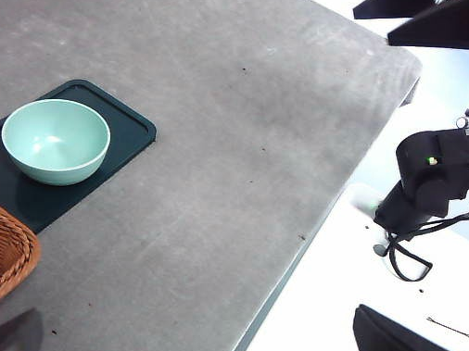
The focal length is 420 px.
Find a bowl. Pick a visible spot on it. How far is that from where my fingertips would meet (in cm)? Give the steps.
Where the fingertips would meet: at (203, 318), depth ≈ 12.3 cm
Bowl: at (56, 138), depth ≈ 55.9 cm
Ahead = object depth − fingertip depth = 55.9 − 12.3 = 43.6 cm
Right of the fingertips ≈ -19.1 cm
Down from the fingertips ≈ -13.4 cm
Distance = √(ahead² + right² + down²) = √(43.6² + (-19.1)² + (-13.4)²) = 49.5 cm
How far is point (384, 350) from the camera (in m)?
0.104
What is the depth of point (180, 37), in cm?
78.7
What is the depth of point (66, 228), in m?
0.495
